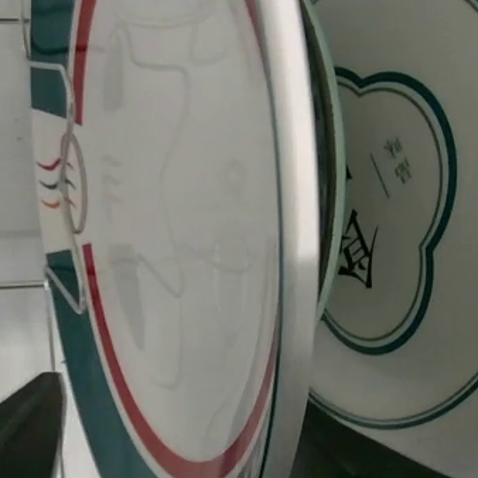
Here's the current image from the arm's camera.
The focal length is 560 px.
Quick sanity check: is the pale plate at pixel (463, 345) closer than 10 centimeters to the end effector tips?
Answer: yes
